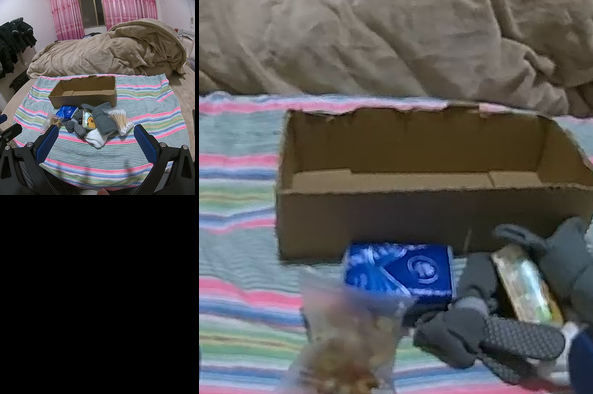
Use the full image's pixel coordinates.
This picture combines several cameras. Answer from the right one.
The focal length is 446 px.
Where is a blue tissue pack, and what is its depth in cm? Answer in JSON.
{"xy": [399, 274], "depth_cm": 29.8}
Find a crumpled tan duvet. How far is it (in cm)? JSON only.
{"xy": [384, 1], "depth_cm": 50.7}
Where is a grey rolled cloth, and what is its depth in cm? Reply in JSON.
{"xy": [583, 279], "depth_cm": 27.6}
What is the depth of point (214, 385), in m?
0.24
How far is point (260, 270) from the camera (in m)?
0.32
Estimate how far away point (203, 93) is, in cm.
53.3
